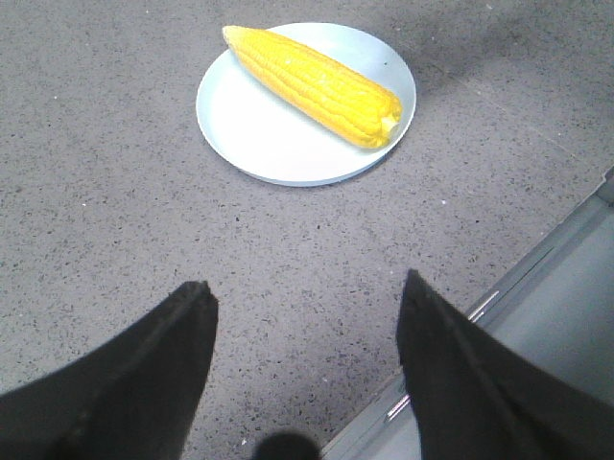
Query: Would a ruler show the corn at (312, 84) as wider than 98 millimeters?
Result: No
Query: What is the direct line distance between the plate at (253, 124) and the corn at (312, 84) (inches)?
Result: Approximately 2.6 inches
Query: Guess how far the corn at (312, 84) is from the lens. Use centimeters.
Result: Approximately 36.2 centimeters
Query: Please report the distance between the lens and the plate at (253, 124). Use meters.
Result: Approximately 0.399 meters
